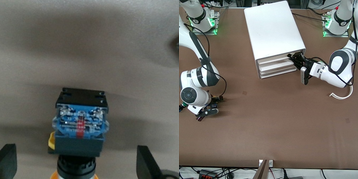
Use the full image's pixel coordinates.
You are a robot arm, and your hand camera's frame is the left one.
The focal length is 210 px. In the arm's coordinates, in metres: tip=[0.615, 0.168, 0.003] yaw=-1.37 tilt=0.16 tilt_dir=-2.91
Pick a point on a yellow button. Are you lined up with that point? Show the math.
Yellow button: at (78, 146)
Spot straight below the gripper: (78, 150)
Error right in the image ≈ 0.002 m
Error up in the image ≈ 0.019 m
Image right, in the arm's axes = (cos(yaw), sin(yaw)) = (cos(-1.37), sin(-1.37)) = (0.199, -0.980)
Image up, in the arm's axes = (-sin(yaw), cos(yaw)) = (0.980, 0.199)
Move = error right × image right + error up × image up = 0.002 × (0.199, -0.980) + 0.019 × (0.980, 0.199) = (0.019, 0.002) m
Goal = tip + move = (0.615, 0.168) + (0.019, 0.002) = (0.634, 0.170) m
Distance to move = √(0.019² + 0.002²) = 0.019 m
Lined up (within 0.02 m)? 0.019 < 0.02, so yes
